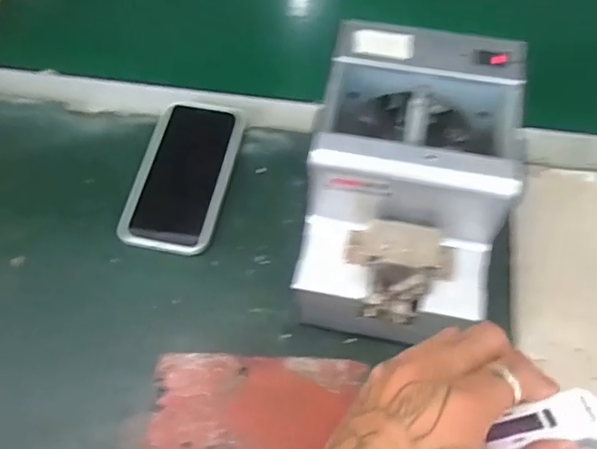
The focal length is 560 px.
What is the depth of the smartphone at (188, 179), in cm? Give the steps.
Edges: (203, 103), (157, 250)
Actual size across the view ≈ 13.5 cm
Apparent size = √((203 − 157)² + (250 − 103)²) = 154 px
Distance = focal length × actual size / apparent size = 560 × 13.5 / 154 = 49.1 cm
